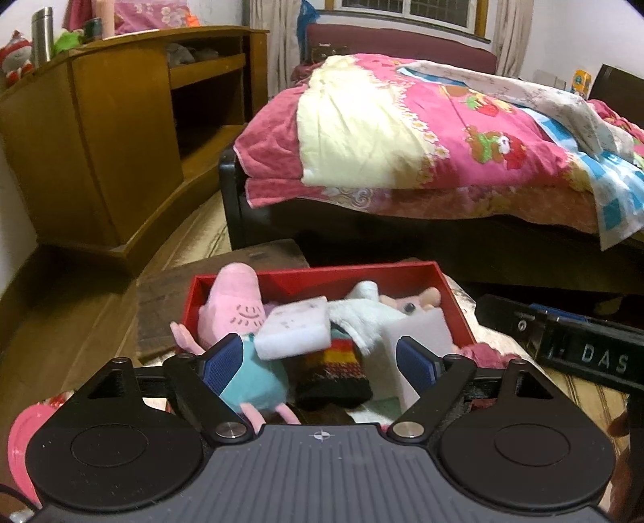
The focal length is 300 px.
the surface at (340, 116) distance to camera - 39.2 centimeters
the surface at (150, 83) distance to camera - 57.8 centimeters
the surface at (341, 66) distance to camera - 99.1 centimeters
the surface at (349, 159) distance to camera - 38.7 centimeters
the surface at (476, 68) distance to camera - 196.1 centimeters
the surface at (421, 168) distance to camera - 38.1 centimeters
